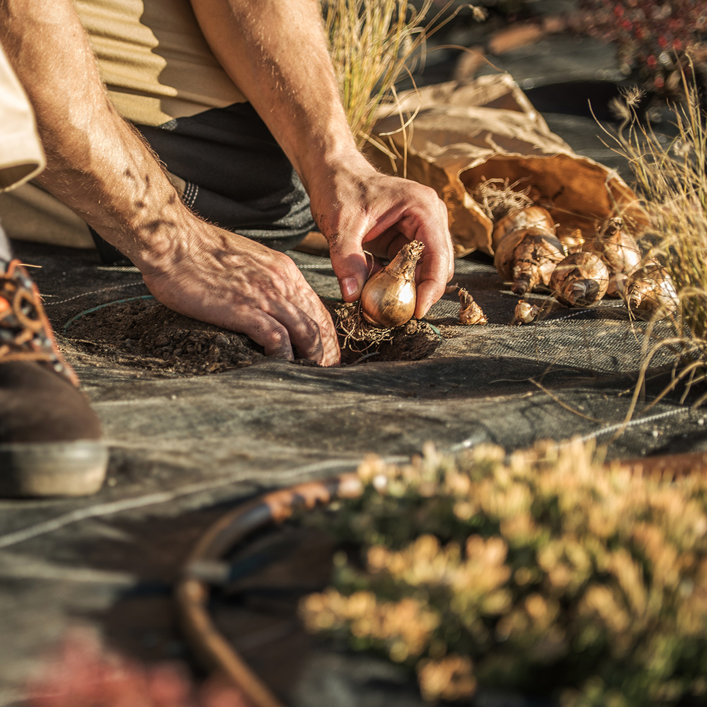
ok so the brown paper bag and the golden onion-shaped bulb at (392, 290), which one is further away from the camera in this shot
The brown paper bag.

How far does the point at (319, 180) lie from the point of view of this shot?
88.2 cm.

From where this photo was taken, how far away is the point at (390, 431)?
63.9 cm.

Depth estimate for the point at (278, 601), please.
52.5 cm.

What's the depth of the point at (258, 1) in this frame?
94.9 cm.

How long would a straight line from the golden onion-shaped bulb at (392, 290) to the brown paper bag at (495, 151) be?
31.7 cm.

